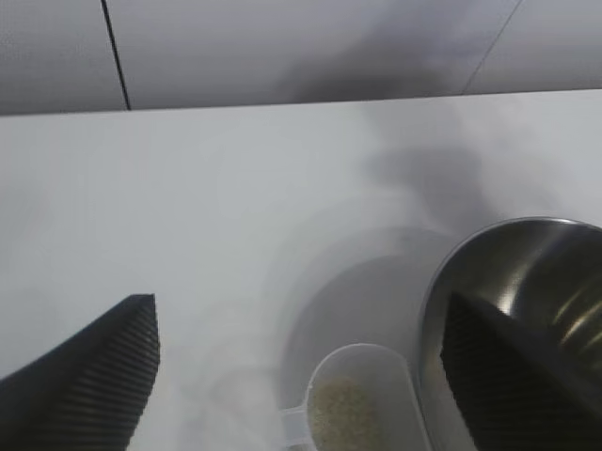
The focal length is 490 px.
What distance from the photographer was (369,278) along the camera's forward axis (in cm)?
37.7

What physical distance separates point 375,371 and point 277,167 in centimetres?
18.4

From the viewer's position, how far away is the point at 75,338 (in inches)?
3.72

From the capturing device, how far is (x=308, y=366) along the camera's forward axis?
1.102 ft

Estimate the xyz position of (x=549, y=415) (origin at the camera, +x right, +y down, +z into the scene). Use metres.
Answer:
(0.038, 0.032, 0.077)

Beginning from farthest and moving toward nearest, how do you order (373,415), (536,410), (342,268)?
(342,268), (373,415), (536,410)

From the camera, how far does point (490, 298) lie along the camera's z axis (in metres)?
0.356

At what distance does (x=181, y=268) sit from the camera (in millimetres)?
351

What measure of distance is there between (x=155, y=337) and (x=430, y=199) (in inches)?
13.45

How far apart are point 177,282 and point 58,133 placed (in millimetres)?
154

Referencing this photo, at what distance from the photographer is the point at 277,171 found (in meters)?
0.407

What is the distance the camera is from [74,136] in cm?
38.1

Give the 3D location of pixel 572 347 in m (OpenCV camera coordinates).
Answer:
(0.190, 0.097, 0.351)

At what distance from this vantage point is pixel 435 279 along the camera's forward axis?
0.291 meters

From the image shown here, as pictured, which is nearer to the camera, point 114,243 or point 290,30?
point 114,243

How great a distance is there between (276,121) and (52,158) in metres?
0.181

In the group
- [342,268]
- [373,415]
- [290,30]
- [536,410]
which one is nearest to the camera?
[536,410]

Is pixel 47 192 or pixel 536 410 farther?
pixel 47 192

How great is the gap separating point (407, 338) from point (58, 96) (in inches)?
15.33

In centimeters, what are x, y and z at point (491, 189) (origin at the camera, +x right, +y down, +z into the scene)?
(16.9, -2.1, 44.5)

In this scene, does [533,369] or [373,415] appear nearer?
[533,369]

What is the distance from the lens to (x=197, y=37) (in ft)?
1.468

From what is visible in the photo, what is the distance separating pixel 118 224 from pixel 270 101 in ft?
0.848
